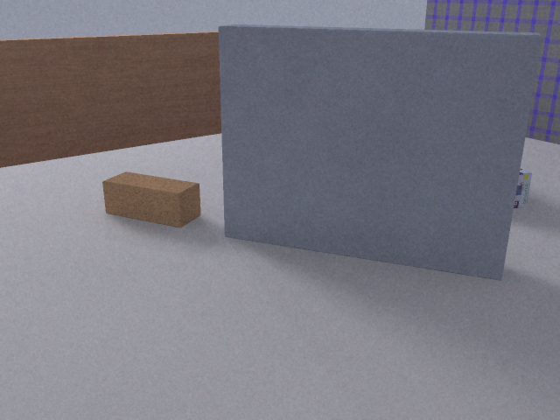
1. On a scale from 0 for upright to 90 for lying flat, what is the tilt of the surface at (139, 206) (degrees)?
0 deg
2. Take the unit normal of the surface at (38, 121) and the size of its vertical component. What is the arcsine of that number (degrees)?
0 deg
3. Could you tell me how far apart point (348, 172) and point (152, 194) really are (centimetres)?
16 cm
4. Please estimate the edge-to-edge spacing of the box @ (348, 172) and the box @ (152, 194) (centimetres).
4 cm
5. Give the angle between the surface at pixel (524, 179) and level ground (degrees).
90 deg
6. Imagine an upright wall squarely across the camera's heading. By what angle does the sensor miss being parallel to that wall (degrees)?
21 deg
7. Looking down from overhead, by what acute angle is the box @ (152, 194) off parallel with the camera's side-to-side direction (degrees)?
24 deg
